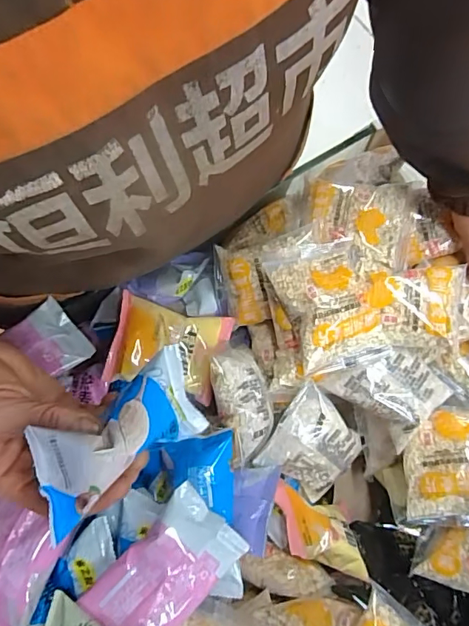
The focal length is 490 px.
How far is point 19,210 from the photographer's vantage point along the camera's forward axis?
0.233m

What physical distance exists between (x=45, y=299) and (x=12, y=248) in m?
0.189

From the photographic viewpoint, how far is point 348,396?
415mm

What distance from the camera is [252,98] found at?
24.6 centimetres

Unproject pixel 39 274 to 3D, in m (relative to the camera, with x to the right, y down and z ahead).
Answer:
(-0.142, -0.028, 0.355)

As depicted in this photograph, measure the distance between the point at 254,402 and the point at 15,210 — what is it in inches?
9.97

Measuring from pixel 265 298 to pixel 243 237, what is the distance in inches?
2.88

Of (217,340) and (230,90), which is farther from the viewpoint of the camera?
(217,340)

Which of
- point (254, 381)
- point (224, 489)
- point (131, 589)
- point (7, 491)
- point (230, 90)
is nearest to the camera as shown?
point (230, 90)

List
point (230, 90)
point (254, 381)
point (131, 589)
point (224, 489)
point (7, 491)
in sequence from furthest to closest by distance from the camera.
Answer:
point (254, 381) > point (224, 489) > point (131, 589) > point (7, 491) > point (230, 90)

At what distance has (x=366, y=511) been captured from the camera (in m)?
0.509

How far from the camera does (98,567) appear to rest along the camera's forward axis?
0.340m

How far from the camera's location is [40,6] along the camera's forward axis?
0.564ft

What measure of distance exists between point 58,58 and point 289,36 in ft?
0.360

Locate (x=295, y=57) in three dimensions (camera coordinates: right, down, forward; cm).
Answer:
(3.1, -12.8, 24.4)

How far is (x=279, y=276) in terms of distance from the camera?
0.408 metres

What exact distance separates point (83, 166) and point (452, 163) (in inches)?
11.15

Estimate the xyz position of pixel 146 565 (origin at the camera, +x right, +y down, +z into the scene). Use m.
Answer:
(-0.058, 0.168, 0.324)

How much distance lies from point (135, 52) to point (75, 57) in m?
0.024

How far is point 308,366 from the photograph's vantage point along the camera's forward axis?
38.2 cm

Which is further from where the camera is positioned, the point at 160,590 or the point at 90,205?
the point at 160,590

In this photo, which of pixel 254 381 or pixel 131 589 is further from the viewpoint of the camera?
pixel 254 381

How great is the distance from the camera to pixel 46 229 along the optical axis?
24.9 centimetres
